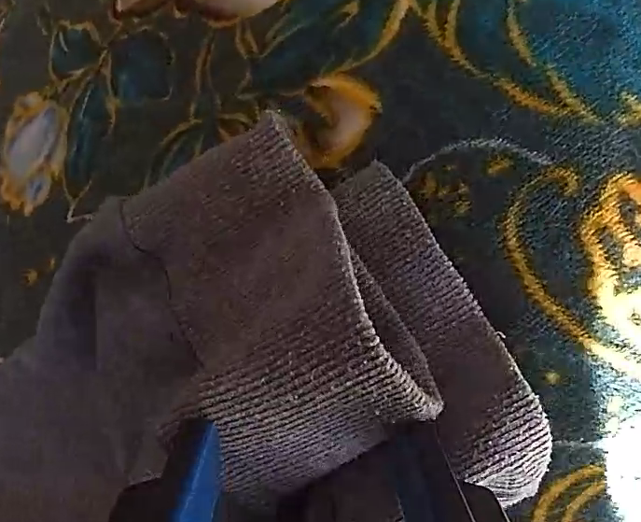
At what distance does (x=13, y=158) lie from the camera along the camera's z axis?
0.295m

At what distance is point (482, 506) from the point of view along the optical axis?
85mm

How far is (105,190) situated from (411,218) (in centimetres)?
15.1

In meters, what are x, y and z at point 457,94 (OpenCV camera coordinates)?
(0.041, -0.049, 0.162)

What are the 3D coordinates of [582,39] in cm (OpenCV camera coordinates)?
(7.6, -6.4, 14.5)

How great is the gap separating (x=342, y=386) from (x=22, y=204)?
0.785ft

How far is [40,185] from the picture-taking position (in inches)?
10.65

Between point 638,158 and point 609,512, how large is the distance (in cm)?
9.1

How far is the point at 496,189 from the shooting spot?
0.496 ft

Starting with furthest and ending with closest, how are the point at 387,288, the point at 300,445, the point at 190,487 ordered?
1. the point at 387,288
2. the point at 300,445
3. the point at 190,487

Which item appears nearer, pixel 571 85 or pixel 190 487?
pixel 190 487

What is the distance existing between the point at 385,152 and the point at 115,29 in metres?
0.174

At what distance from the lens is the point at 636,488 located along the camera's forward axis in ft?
0.392

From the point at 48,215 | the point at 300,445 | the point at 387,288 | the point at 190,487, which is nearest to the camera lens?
the point at 190,487

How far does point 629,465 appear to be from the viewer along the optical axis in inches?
4.79

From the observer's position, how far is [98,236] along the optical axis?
158 mm

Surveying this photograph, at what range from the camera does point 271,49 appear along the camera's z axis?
0.204m

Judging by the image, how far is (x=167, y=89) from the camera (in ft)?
0.751

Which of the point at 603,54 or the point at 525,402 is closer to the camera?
the point at 525,402

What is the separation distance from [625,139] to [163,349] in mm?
134

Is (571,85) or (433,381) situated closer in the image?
(433,381)

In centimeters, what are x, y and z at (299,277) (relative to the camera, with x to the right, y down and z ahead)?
(-0.5, 0.4, 12.6)

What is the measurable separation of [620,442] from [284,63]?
164 millimetres
